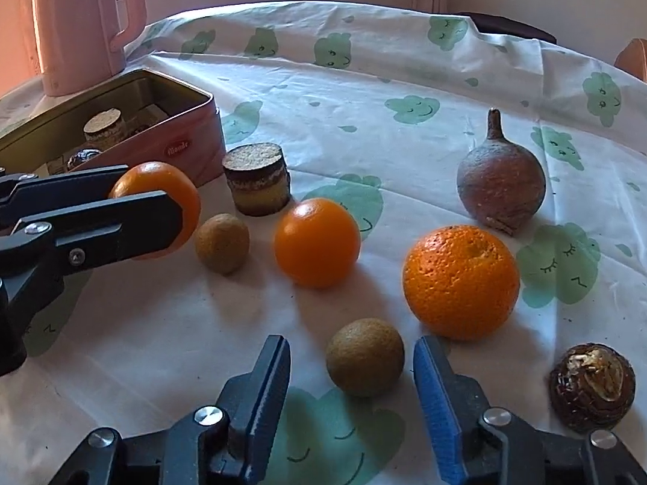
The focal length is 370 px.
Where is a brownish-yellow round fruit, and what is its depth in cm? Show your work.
Position in the image: (366, 352)
Edge pixels: (326, 358), (404, 358)
Span in pixels = 404 − 326 = 78 px
Physical span ≈ 2.5 cm
Distance from the camera = focal length × physical span ÷ span in pixels = 370 × 2.5 ÷ 78 = 11.9 cm
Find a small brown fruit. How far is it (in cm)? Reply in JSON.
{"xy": [500, 181], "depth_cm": 16.5}
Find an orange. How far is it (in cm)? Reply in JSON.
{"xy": [459, 276], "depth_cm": 12.3}
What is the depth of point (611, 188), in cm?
22.5
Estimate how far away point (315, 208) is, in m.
0.15
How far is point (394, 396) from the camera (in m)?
0.12
